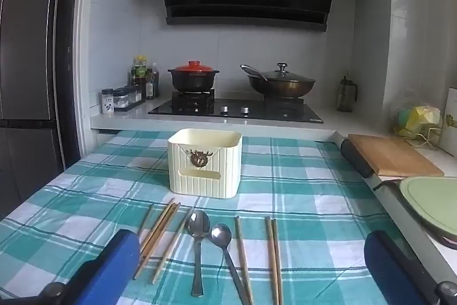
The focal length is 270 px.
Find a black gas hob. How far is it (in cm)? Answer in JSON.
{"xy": [202, 104], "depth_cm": 126.0}
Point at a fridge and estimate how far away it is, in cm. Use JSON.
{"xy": [20, 124], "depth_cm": 99.4}
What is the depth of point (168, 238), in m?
0.466
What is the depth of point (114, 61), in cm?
119.2
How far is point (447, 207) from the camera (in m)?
0.455
